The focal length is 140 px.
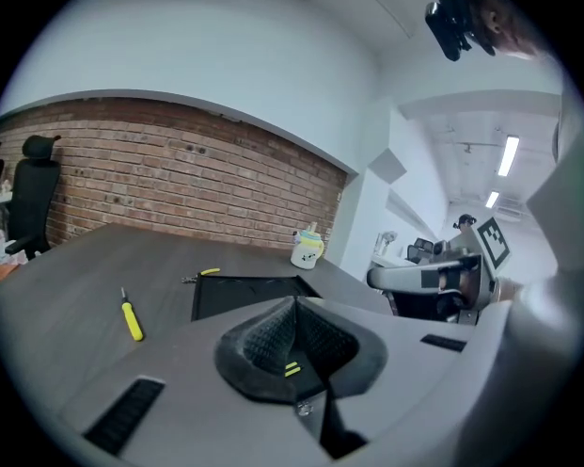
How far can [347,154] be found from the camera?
907 millimetres

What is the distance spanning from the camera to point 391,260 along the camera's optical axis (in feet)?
4.777

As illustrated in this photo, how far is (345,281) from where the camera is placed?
59.0 cm

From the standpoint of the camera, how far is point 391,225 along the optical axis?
1.697 metres

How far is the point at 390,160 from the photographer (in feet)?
2.876

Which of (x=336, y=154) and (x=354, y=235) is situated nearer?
(x=336, y=154)

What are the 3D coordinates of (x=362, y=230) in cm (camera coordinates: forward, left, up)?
(107.2, -56.7, 2.4)

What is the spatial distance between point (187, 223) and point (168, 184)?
24.0 centimetres

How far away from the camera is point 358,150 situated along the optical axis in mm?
949

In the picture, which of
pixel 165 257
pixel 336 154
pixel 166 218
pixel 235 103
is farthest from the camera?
pixel 336 154

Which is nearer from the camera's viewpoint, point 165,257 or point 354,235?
point 165,257

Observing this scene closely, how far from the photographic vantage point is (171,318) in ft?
0.640

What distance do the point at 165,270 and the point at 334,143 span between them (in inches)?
42.82

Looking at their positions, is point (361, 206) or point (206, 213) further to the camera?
point (361, 206)

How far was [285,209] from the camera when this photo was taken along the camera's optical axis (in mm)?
939

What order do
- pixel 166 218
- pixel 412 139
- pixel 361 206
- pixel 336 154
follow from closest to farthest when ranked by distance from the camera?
pixel 166 218 → pixel 336 154 → pixel 361 206 → pixel 412 139

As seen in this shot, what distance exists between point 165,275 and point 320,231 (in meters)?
1.011

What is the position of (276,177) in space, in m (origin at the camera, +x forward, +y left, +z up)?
(0.852, 0.101, 0.353)

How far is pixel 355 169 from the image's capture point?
0.971 meters

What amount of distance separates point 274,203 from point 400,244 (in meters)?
2.191

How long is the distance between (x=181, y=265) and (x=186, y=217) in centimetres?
44.0

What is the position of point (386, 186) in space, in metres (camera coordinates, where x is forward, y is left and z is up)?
(1.096, -0.842, 0.412)

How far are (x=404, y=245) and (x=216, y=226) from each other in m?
2.742
